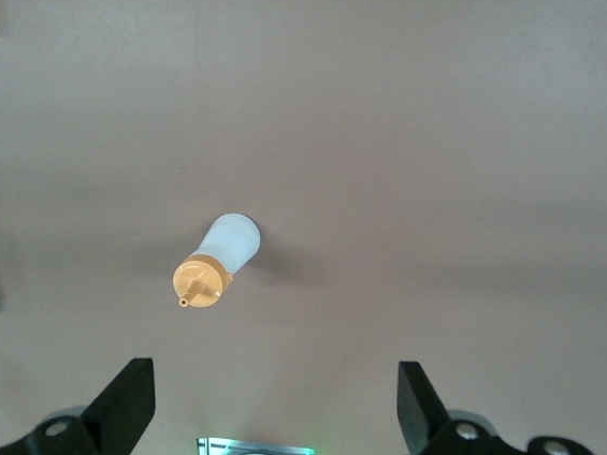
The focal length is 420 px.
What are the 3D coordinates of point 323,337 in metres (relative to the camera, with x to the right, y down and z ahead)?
(0.030, 0.161, 0.614)

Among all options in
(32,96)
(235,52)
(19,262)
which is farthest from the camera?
(19,262)

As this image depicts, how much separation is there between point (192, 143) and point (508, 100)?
0.399m

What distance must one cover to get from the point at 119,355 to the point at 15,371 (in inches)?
7.60

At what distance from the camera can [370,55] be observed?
1.618ft

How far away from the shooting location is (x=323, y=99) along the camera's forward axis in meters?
0.514

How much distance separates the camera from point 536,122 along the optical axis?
1.628 ft

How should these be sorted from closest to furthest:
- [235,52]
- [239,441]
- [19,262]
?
[235,52] < [19,262] < [239,441]

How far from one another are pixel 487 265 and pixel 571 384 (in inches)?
8.97

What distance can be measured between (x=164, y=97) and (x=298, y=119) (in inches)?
6.91

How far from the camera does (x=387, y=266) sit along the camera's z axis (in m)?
0.571

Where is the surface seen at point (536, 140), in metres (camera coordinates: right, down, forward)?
(0.286, -0.108, 0.502)

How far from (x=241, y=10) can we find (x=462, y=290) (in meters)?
0.462

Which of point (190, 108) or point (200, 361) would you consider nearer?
point (190, 108)

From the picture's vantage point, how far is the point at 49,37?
0.525 m

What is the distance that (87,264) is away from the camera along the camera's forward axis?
619 millimetres

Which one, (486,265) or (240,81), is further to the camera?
(486,265)

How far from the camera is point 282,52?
502mm

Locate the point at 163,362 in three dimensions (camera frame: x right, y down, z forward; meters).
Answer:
(-0.219, 0.211, 0.656)

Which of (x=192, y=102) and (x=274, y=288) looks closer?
(x=192, y=102)

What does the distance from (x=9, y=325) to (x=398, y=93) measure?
0.688 m

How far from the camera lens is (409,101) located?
50.4cm

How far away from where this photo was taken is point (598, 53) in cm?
46.7
